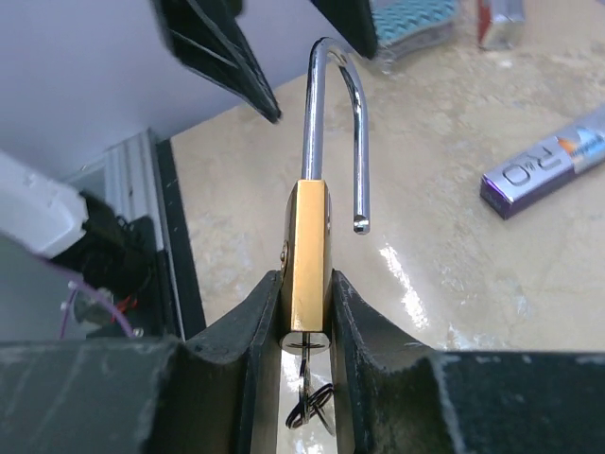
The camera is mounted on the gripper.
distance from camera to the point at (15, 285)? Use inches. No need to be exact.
23
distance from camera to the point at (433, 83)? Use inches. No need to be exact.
22
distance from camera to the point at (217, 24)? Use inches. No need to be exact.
7
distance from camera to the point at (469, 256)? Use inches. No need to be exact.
17
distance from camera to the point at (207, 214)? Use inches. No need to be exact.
22
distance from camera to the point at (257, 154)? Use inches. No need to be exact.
23
